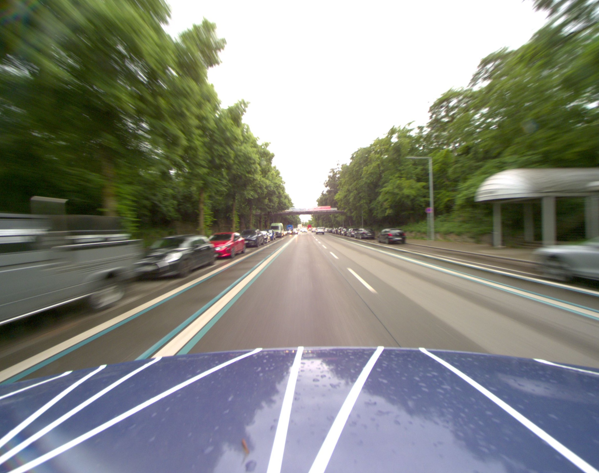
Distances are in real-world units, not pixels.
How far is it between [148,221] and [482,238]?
27085 millimetres

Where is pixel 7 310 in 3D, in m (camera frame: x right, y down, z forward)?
(-3.99, 1.01, 3.30)

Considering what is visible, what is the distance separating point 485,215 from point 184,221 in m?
27.2

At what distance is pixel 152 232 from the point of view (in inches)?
774

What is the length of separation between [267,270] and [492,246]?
16161 mm

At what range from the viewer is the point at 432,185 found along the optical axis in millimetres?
30585

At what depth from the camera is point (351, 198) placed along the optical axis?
35.4 metres

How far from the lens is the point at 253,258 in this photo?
1340 cm

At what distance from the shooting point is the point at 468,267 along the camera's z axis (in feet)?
31.8

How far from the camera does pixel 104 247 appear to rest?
5.04 metres

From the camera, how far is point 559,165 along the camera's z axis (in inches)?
684

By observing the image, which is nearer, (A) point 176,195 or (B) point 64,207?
(B) point 64,207

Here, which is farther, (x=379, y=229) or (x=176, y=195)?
(x=379, y=229)

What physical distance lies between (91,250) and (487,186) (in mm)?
16824

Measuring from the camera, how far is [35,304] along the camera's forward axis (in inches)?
142

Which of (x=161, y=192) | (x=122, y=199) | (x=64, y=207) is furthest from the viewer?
(x=161, y=192)

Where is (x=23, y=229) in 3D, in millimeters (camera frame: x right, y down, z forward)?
(-4133, -109, 3577)

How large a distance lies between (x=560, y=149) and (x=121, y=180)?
22274 millimetres

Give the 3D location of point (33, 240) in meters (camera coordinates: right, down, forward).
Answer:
(-4.23, 0.06, 3.81)

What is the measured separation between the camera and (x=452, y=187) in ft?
85.1

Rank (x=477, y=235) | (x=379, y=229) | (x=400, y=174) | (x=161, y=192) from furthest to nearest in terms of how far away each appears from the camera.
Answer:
1. (x=379, y=229)
2. (x=400, y=174)
3. (x=161, y=192)
4. (x=477, y=235)

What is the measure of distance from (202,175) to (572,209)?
975 inches

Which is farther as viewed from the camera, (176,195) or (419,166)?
(419,166)
